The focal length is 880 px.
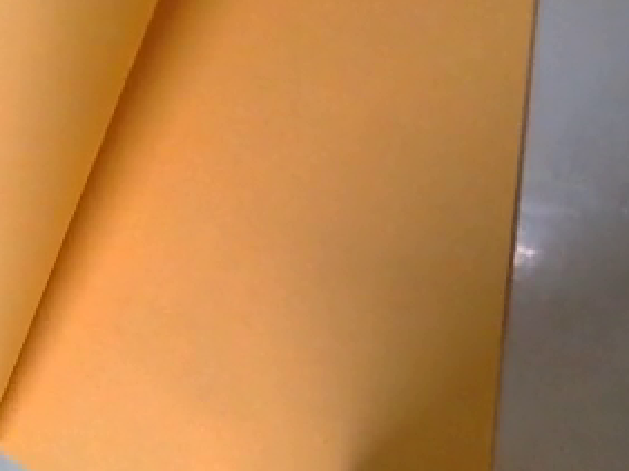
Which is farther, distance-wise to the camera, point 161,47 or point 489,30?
point 161,47

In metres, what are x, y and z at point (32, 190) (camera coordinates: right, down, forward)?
(-0.030, -0.005, 0.094)

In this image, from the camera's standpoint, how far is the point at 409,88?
71 millimetres

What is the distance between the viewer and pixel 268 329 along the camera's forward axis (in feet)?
0.301

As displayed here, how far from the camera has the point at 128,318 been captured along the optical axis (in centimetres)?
10.7

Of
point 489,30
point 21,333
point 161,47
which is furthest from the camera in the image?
point 21,333

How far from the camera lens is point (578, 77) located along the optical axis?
62 millimetres

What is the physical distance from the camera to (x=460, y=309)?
75mm

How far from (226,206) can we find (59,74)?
2.1 cm

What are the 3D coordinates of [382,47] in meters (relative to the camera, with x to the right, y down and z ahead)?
(0.006, -0.015, 0.072)

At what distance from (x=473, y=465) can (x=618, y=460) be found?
0.047 feet

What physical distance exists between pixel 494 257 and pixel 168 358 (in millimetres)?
48

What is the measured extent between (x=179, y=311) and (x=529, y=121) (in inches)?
1.97

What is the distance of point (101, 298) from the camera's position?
110mm

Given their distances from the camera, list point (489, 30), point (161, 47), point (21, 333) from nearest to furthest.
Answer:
point (489, 30), point (161, 47), point (21, 333)

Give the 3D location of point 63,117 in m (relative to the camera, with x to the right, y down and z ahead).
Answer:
(-0.025, -0.012, 0.086)

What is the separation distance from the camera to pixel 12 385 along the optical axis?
0.438 ft

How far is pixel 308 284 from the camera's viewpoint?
86 mm

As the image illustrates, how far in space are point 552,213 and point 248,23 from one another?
33 mm

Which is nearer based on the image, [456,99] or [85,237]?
[456,99]

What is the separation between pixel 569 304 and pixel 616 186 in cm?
1.1

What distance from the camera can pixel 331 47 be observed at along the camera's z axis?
7.5 centimetres

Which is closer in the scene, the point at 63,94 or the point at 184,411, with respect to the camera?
the point at 63,94
